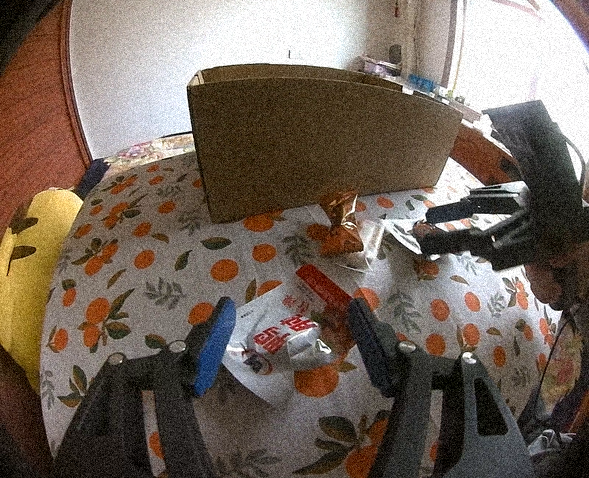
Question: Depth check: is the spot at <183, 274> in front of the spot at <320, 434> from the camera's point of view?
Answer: No.

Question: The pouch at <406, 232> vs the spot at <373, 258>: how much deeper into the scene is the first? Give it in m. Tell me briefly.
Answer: Close to 0.035 m.

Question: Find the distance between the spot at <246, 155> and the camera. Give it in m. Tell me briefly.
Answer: 0.158 m, roughly.

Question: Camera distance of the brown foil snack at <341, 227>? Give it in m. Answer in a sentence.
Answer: It's 0.173 m away.

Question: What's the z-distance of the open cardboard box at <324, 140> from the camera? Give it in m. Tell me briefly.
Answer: About 0.169 m from the camera.

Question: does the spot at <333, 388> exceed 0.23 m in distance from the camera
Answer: No.

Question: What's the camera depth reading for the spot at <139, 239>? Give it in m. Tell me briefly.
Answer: 0.179 m or so.

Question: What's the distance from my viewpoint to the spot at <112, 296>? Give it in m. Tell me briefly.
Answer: Approximately 0.136 m.

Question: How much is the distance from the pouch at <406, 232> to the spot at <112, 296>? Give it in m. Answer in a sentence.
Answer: The distance is about 0.270 m.

